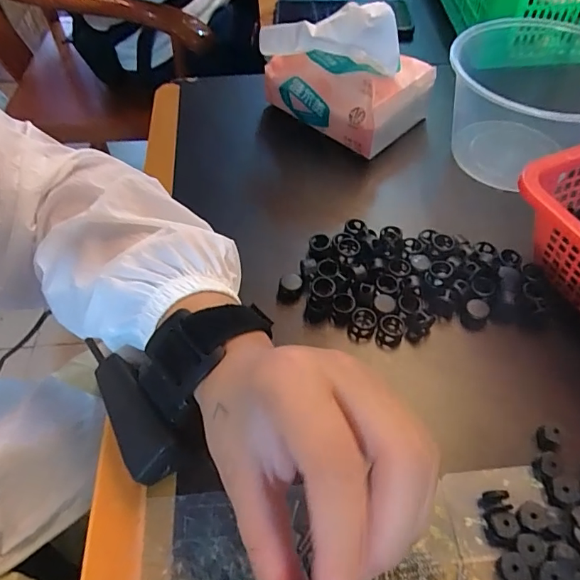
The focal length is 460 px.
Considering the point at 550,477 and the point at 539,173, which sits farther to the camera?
the point at 539,173

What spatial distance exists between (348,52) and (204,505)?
0.350 metres

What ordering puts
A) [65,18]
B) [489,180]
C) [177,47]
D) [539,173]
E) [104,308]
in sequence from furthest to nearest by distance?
1. [65,18]
2. [177,47]
3. [489,180]
4. [539,173]
5. [104,308]

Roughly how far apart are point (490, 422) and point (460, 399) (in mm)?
21

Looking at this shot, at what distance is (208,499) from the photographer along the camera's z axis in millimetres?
248

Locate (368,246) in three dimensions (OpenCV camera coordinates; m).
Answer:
(0.056, -0.031, 0.328)

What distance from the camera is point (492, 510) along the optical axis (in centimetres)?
23.7

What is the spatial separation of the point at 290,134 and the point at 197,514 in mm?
361

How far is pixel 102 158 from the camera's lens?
1.089 feet

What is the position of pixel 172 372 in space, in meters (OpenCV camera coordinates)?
(-0.059, 0.041, 0.229)

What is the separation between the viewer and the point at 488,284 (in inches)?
12.64

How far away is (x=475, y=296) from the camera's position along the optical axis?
31.8 centimetres

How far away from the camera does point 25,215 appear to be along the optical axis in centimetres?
29.6

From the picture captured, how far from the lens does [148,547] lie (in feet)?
0.771

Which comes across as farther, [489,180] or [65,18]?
[65,18]

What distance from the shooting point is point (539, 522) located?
23.1 centimetres

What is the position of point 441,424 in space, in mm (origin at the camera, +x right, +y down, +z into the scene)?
(90, 80, 272)

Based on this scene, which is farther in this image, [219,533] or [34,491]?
[34,491]

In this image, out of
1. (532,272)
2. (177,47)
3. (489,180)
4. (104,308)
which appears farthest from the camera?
(177,47)

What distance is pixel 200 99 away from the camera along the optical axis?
1.639ft

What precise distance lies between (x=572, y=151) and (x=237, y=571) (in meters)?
0.325

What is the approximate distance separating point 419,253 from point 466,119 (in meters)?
0.177

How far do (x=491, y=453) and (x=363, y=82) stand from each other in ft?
1.013
